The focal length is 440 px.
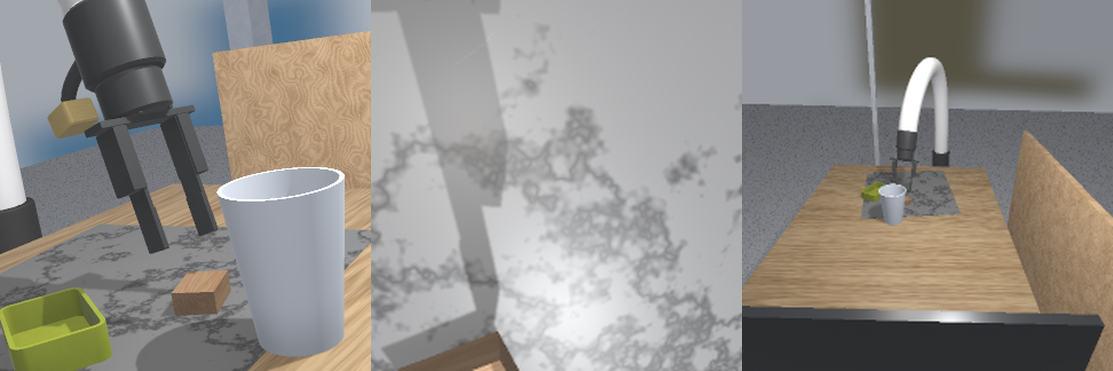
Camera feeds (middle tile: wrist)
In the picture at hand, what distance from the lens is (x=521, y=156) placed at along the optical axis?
0.152 m

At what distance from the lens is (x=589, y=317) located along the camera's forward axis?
17.4 cm

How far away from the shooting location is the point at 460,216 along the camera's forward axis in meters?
0.153

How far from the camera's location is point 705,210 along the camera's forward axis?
0.170 m

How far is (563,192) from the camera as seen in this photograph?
6.20 inches

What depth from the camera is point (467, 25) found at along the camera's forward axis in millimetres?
137
